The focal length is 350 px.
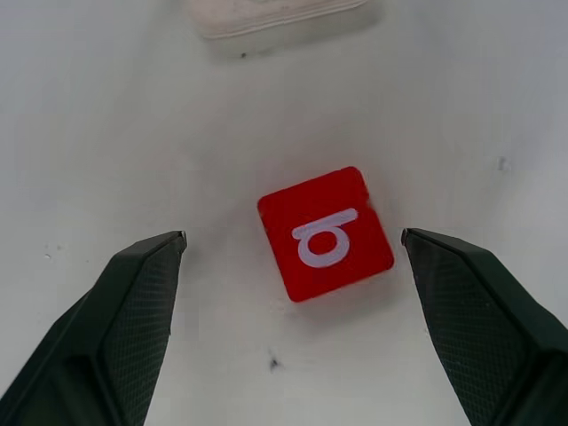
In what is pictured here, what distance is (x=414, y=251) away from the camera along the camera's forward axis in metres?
0.093

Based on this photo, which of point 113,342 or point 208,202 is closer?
point 113,342

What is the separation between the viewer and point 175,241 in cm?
9.6

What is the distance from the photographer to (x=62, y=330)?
6.0cm

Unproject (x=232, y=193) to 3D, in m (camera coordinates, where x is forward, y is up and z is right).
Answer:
(0.113, 0.006, -0.015)

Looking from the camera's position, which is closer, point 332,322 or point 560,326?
point 560,326

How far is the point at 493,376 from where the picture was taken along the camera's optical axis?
0.065m

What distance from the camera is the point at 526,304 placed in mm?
63

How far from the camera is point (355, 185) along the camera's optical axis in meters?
0.101

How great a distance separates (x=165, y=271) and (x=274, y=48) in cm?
8.1

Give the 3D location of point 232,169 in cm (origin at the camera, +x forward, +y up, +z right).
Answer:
(11.4, 1.4, -1.5)

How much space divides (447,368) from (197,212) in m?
0.080

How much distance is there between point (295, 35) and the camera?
118 mm

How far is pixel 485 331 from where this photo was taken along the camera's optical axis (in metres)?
0.066

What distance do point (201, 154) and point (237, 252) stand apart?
3.4 cm

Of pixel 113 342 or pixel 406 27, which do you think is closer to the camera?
pixel 113 342

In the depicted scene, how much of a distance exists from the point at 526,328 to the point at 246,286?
0.234 feet

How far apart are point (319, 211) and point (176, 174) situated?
4.8 cm

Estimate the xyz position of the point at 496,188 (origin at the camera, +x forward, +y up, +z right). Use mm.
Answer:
(114, 8, 71)

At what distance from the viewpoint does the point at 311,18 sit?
0.390 feet

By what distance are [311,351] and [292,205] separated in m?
0.044
